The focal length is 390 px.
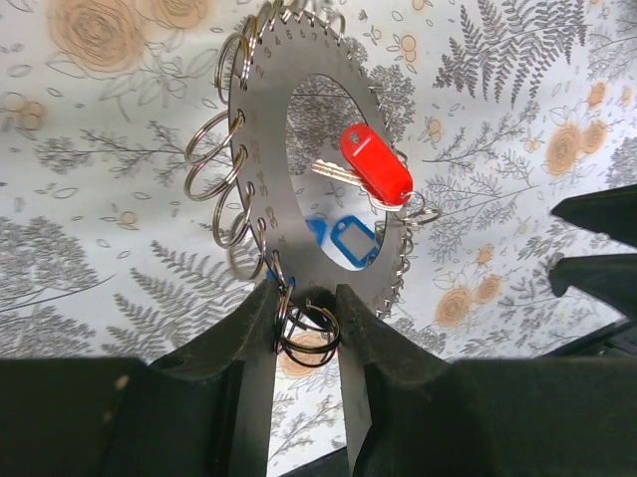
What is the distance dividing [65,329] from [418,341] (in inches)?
10.58

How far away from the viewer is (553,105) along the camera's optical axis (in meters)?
0.33

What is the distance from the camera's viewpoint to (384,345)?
0.09 metres

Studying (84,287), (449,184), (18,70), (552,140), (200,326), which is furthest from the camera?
(552,140)

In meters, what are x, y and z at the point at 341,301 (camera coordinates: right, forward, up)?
(0.007, 0.121, -0.019)

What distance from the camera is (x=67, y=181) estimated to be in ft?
0.64

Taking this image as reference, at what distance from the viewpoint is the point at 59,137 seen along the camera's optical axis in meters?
0.19

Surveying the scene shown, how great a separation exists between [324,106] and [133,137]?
11.2 cm

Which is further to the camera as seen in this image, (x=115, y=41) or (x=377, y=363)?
(x=115, y=41)

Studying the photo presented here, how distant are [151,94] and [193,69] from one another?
2.6cm

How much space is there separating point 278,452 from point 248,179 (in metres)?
0.28

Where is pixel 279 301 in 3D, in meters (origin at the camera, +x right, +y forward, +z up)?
(-0.013, 0.132, -0.021)

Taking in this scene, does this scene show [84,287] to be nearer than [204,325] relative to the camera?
Yes

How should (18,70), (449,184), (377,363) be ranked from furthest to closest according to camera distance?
(449,184), (18,70), (377,363)

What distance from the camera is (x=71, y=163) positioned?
19.2 centimetres

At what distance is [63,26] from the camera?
0.17 m

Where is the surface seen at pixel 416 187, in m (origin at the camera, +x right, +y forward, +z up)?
(0.072, 0.292, 0.038)

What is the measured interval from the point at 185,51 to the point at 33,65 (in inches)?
2.70

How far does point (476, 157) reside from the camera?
1.014 ft

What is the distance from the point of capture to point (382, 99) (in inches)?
10.11

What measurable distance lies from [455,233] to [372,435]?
0.29m

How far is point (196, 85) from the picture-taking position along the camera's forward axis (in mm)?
206

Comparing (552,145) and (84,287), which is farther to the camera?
(552,145)
